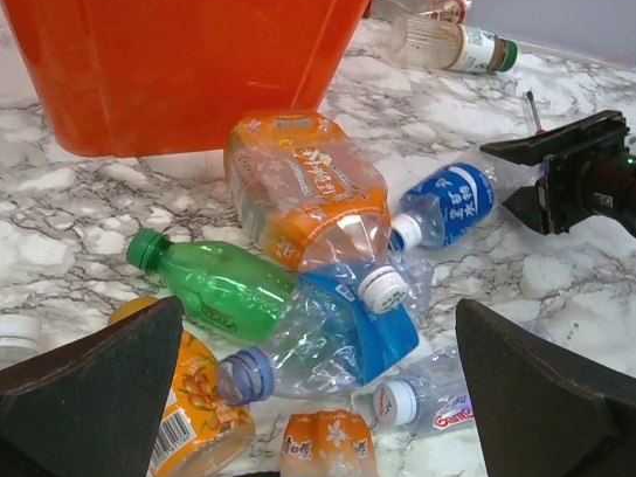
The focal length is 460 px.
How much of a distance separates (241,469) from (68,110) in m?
0.288

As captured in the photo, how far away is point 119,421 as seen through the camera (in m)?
0.108

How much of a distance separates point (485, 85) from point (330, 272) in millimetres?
430

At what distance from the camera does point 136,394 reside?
11.7 centimetres

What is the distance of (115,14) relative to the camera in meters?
0.285

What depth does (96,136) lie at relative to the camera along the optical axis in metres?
0.378

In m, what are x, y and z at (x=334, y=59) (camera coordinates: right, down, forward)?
(0.014, -0.150, 0.386)

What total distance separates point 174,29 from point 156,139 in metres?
0.114

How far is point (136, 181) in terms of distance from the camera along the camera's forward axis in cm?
39.8

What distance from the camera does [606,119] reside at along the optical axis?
40.5 centimetres

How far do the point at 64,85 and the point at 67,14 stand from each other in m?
0.061

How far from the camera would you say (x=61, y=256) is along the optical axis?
0.351 metres

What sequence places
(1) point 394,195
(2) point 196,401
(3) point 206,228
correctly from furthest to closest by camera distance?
1. (1) point 394,195
2. (3) point 206,228
3. (2) point 196,401

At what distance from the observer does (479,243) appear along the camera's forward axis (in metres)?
0.470

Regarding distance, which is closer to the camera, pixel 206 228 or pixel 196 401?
pixel 196 401

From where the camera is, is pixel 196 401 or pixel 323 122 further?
pixel 323 122

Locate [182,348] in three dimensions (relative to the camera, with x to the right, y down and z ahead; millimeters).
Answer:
(-84, 69, 287)

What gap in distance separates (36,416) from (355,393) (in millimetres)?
303

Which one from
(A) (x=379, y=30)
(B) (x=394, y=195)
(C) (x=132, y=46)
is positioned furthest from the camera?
(A) (x=379, y=30)

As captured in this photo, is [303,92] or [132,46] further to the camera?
[303,92]

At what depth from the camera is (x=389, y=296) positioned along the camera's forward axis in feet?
0.987

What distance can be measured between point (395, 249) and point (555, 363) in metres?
0.299

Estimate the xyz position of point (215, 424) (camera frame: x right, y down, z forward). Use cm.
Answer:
(-5.7, 10.5, 25.7)
